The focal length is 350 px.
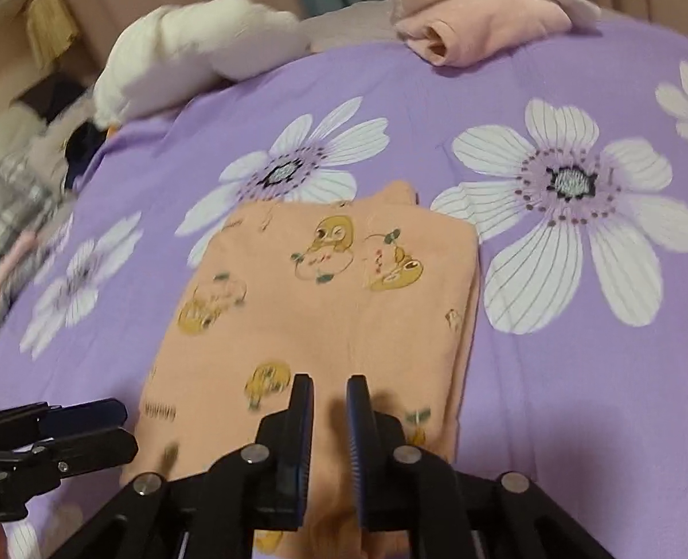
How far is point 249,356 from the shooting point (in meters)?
0.19

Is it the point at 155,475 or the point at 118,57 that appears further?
the point at 118,57

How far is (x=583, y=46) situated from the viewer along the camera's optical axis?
0.31 m

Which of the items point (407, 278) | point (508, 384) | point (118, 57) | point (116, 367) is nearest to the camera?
point (508, 384)

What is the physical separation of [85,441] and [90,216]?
576 mm

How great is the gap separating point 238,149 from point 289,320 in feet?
1.17

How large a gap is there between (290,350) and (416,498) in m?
0.13

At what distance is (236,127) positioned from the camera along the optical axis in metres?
0.49

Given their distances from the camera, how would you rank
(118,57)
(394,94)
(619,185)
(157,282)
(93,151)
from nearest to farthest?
(619,185), (157,282), (394,94), (118,57), (93,151)

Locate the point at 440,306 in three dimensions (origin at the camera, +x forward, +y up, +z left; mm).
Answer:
(166, -13, -46)

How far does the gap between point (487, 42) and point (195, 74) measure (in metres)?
0.46

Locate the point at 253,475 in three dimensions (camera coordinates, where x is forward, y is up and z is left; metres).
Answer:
(0.068, -0.044, 0.020)

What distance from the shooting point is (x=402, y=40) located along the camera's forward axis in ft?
1.51

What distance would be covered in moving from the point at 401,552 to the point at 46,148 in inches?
49.15

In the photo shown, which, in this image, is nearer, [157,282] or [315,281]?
[315,281]

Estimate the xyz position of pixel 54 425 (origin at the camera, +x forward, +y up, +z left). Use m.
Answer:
(0.139, -0.083, 0.168)

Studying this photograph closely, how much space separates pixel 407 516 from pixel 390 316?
0.12m

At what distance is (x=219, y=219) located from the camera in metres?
0.36

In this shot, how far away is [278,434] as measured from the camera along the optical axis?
8.7cm

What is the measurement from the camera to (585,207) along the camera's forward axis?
0.689ft

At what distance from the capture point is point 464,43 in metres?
0.32

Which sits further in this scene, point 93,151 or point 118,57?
point 93,151

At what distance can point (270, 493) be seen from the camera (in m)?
0.07
